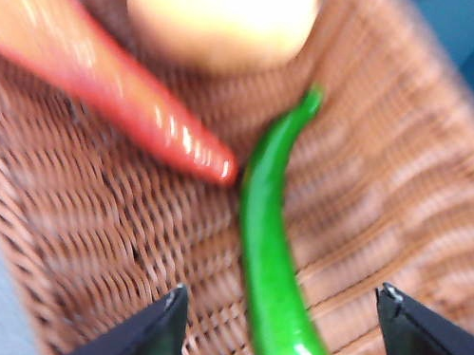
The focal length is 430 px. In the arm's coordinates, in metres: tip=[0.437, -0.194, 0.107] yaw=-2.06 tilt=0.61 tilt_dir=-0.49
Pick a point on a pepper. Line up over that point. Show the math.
Pepper: at (35, 24)
Going straight down, the gripper lands at: (284, 306)
Gap right in the picture ≈ -0.104 m
Gap up in the picture ≈ 0.115 m
Picture right, in the arm's axes = (cos(yaw), sin(yaw)) = (cos(-2.06), sin(-2.06)) = (-0.470, -0.883)
Picture up, in the arm's axes = (-sin(yaw), cos(yaw)) = (0.883, -0.470)
Move = gap right · picture right + gap up · picture up = -0.104 · (-0.470, -0.883) + 0.115 · (0.883, -0.470) = (0.150, 0.038) m
Target = tip + move = (0.437, -0.194) + (0.150, 0.038) = (0.587, -0.156) m
Length of the move = √(0.150² + 0.038²) = 0.155 m
Lined up before moving (within 0.02 m)? 0.155 ≥ 0.02, so no
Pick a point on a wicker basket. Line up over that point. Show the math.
Wicker basket: at (407, 193)
Going straight down, the gripper lands at: (284, 306)
Gap right in the picture ≈ 0.061 m
Gap up in the picture ≈ 0.055 m
Picture right, in the arm's axes = (cos(yaw), sin(yaw)) = (cos(-2.06), sin(-2.06)) = (-0.470, -0.883)
Picture up, in the arm's axes = (-sin(yaw), cos(yaw)) = (0.883, -0.470)
Move = gap right · picture right + gap up · picture up = 0.061 · (-0.470, -0.883) + 0.055 · (0.883, -0.470) = (0.020, -0.080) m
Target = tip + move = (0.437, -0.194) + (0.020, -0.080) = (0.457, -0.274) m
Length of the move = √(0.020² + (-0.080)²) = 0.082 m
Lined up before moving (within 0.02 m)? 0.082 ≥ 0.02, so no
